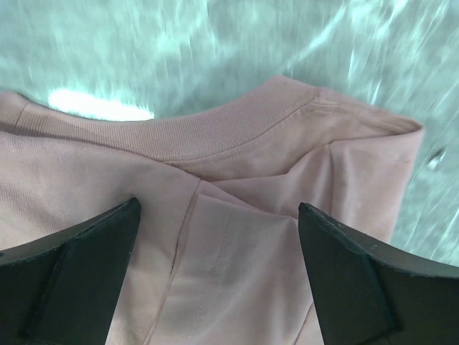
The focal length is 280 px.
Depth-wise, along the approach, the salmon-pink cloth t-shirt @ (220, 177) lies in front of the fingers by 15 millimetres.
